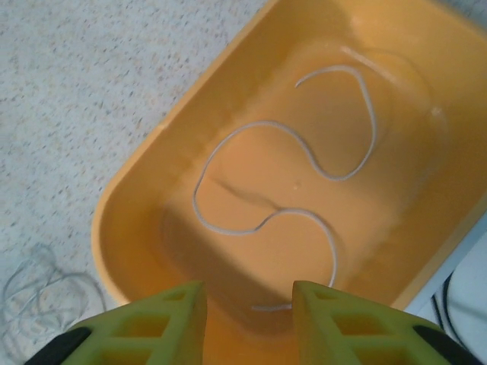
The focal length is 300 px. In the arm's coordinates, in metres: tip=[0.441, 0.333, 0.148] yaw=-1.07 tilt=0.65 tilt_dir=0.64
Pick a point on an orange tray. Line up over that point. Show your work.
Orange tray: at (398, 217)
Spot straight below the gripper: (266, 264)
Gap right in the picture ≈ 0.093 m
Gap up in the picture ≈ 0.032 m
Picture right, in the arm's axes = (cos(yaw), sin(yaw)) = (cos(-1.07), sin(-1.07)) = (0.480, -0.877)
Picture up, in the arm's axes = (-sin(yaw), cos(yaw)) = (0.877, 0.480)
Move = gap right · picture right + gap up · picture up = 0.093 · (0.480, -0.877) + 0.032 · (0.877, 0.480) = (0.073, -0.066) m
New position = tip + move = (0.441, 0.333) + (0.073, -0.066) = (0.514, 0.267) m
Distance to move = √(0.073² + (-0.066)²) = 0.098 m
Already lined up (within 0.02 m)? 0.098 ≥ 0.02, so no
